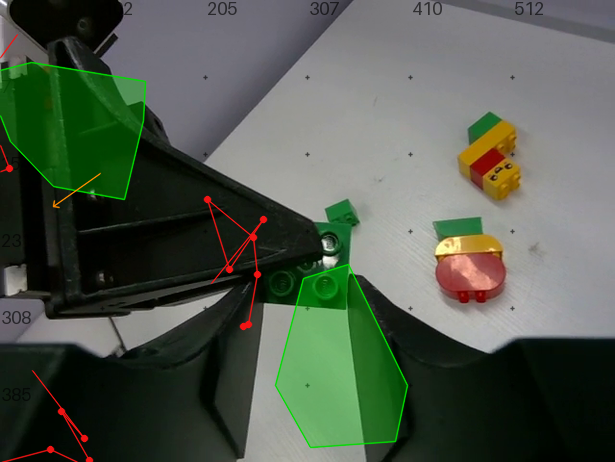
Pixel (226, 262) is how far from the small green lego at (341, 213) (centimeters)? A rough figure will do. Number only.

33

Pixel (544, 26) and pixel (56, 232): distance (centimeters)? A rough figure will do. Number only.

58

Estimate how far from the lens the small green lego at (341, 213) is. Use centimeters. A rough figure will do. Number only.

45

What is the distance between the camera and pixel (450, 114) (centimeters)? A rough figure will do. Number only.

48

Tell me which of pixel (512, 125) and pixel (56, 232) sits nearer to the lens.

pixel (56, 232)

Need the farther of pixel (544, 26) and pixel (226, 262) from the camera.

pixel (544, 26)

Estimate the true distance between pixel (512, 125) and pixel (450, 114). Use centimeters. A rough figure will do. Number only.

8

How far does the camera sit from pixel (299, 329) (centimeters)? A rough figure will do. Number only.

44

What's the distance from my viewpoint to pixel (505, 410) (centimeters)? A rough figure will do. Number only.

3

